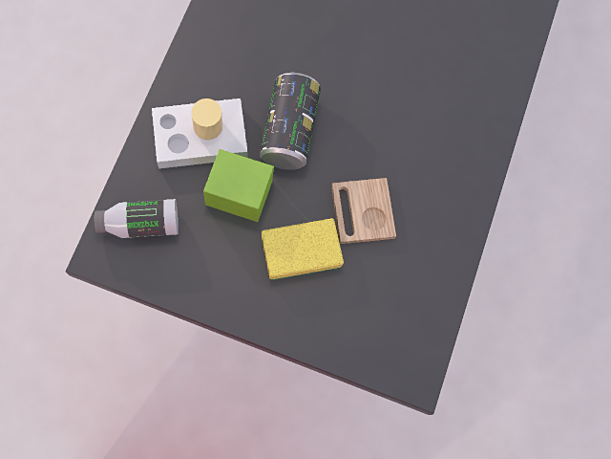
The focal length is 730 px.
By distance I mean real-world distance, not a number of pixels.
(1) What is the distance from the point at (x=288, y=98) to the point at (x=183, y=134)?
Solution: Approximately 15.5 cm.
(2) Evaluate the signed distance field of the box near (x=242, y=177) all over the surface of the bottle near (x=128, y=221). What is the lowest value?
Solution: Approximately 3.9 cm.
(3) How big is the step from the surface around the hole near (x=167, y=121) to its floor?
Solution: Approximately 1.7 cm.
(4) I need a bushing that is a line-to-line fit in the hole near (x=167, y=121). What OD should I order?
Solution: Approximately 2.3 cm.
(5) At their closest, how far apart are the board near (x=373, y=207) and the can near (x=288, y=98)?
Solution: Approximately 4.6 cm.
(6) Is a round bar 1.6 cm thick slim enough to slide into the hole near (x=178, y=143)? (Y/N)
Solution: Y.
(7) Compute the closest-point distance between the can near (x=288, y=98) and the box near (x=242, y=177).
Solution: Approximately 1.7 cm.
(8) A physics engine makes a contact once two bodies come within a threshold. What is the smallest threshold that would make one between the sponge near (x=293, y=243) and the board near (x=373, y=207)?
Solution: Approximately 0.4 cm.
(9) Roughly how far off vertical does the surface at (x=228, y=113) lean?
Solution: Approximately 90°.
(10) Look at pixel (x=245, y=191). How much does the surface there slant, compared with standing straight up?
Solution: Approximately 90°.
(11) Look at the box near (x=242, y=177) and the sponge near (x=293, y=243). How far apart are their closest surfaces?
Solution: Approximately 2.0 cm.
